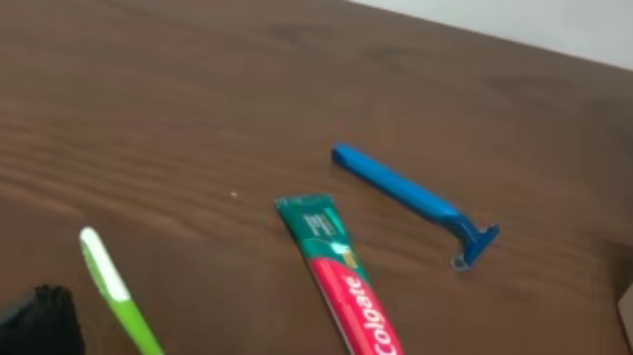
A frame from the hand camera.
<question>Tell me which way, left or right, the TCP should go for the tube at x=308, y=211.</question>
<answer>The answer is left.</answer>
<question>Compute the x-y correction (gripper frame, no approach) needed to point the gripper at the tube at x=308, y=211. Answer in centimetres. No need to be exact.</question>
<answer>Move the gripper 2 centimetres to the left and 13 centimetres down.</answer>
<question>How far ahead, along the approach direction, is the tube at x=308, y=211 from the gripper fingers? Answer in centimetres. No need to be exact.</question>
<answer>Something like 20 centimetres.</answer>
